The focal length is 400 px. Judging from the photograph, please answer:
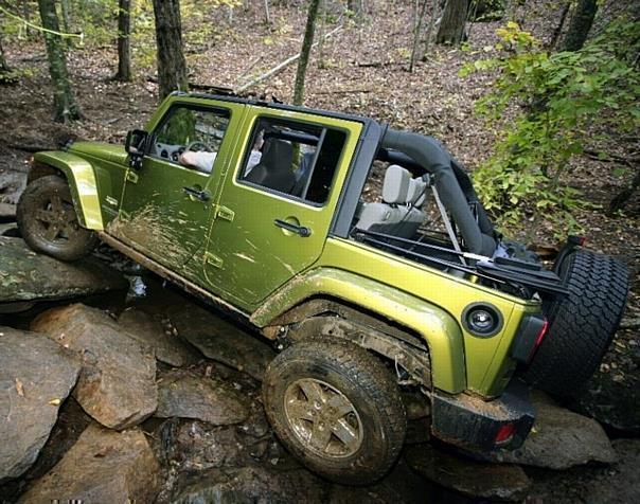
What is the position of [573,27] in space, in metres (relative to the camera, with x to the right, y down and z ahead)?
(3.65, -3.24, 5.74)

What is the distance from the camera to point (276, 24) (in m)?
18.8

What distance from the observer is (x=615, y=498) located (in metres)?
2.59

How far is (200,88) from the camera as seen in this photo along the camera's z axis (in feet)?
39.5

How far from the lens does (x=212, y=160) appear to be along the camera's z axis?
3092 mm

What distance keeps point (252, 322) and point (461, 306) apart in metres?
1.39

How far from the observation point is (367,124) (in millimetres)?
2477

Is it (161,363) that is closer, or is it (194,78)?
(161,363)

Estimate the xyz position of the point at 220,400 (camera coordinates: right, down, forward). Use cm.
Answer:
(-75, 112, 301)

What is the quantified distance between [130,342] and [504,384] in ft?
8.91

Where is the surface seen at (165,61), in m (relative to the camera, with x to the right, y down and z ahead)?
(-2.30, -2.84, 5.95)

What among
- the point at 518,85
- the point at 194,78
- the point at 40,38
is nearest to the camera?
the point at 518,85

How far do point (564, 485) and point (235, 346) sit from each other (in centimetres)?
266

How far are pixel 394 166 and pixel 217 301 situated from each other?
162 centimetres

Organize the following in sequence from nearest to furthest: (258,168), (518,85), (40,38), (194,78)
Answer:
(258,168), (518,85), (194,78), (40,38)

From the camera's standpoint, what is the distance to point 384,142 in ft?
8.40

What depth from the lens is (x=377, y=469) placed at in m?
2.30

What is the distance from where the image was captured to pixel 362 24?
1767 centimetres

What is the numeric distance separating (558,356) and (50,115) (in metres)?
9.84

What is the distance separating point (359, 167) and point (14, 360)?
257 centimetres

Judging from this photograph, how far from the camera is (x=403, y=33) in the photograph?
54.2 ft

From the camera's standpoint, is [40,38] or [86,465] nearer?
[86,465]

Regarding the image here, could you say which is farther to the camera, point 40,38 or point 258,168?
point 40,38
